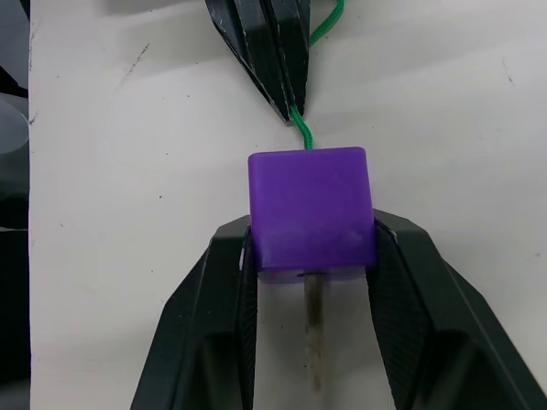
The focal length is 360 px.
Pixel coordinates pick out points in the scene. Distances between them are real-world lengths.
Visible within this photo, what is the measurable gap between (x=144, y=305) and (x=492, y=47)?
0.145 meters

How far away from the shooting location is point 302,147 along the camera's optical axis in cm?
11.6

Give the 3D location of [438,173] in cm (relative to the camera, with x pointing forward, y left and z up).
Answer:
(11.1, -5.1, 1.0)

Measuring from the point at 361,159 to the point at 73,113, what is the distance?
106 millimetres

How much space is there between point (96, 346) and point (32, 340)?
0.065 ft

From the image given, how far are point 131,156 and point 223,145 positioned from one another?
0.104 feet

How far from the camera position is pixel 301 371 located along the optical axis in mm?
93

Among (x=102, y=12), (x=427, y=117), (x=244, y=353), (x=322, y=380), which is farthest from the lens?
(x=102, y=12)

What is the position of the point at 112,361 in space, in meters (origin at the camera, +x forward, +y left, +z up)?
(0.100, 0.045, -0.044)

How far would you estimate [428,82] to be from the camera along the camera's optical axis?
122 millimetres

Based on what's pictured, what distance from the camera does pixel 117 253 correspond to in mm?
110

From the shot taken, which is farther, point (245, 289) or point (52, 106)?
point (52, 106)

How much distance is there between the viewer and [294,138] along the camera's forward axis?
11.8 cm

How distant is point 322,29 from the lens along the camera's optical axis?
130mm

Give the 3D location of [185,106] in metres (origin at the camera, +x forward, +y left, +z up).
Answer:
(0.126, 0.031, 0.035)

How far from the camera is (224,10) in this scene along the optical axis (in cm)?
10.7

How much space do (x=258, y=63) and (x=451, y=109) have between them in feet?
0.214

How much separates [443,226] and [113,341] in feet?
0.332

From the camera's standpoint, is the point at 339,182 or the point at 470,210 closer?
the point at 339,182

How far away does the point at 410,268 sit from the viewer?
2.62 inches

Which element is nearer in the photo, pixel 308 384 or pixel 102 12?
pixel 308 384

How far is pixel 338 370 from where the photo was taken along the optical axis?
9.1 centimetres

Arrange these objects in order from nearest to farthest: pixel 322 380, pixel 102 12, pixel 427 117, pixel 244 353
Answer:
1. pixel 244 353
2. pixel 322 380
3. pixel 427 117
4. pixel 102 12
